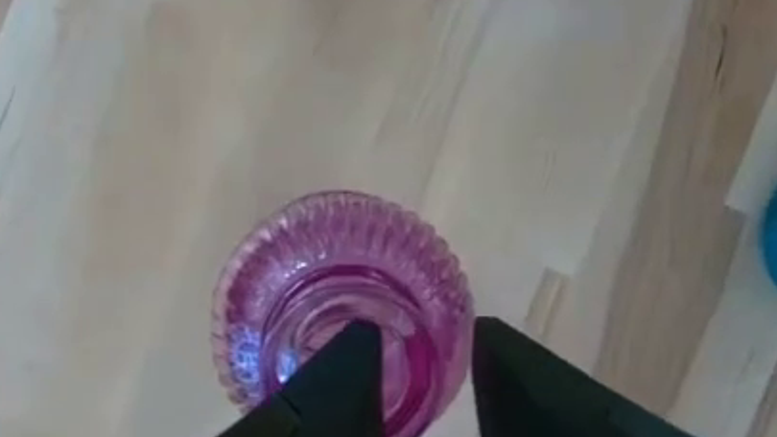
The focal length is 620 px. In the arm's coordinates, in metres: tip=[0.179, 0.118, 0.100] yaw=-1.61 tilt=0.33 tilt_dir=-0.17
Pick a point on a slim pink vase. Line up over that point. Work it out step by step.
Slim pink vase: pixel (342, 259)
Spot straight below the gripper: (435, 345)
Gap right in the picture: about -0.016 m
Gap up in the picture: about 0.015 m
Picture right, in the arm's axes = (cos(yaw), sin(yaw)) = (cos(-1.61), sin(-1.61)) = (-0.039, -0.999)
Picture up, in the arm's axes = (-sin(yaw), cos(yaw)) = (0.999, -0.039)
Move = gap right * picture right + gap up * picture up = -0.016 * (-0.039, -0.999) + 0.015 * (0.999, -0.039) = (0.016, 0.015) m
Goal = tip + move = (0.179, 0.118) + (0.016, 0.015) = (0.195, 0.133) m
Distance to move = sqrt(0.016^2 + 0.015^2) = 0.022 m
Lined up to begin with (within 0.02 m)? 0.022 >= 0.02, so no
